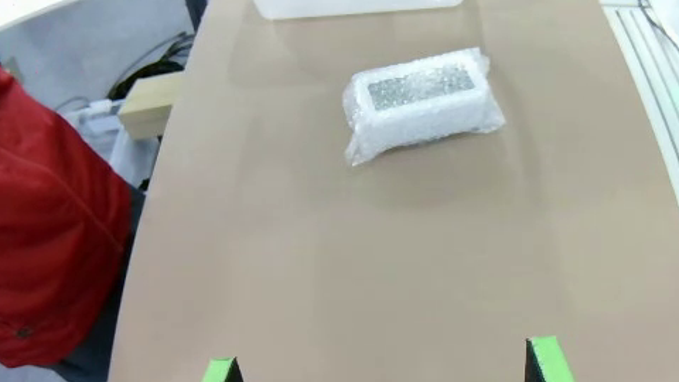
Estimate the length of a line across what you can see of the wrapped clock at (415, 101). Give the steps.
Real span ~ 9.0 cm
Endpoints: (406, 63), (426, 141)
Span in pixels = sqrt((426 - 406)**2 + (141 - 63)**2) = 81 px
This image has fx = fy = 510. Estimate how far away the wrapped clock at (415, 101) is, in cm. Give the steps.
Depth = focal length * real span / span in pixels = 510 * 9.0 / 81 = 56.7 cm
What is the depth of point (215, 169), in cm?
57.5
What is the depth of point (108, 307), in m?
0.707
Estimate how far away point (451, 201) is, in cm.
52.0
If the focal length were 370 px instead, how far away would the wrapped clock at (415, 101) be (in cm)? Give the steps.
Depth = focal length * real span / span in pixels = 370 * 9.0 / 81 = 41.1 cm
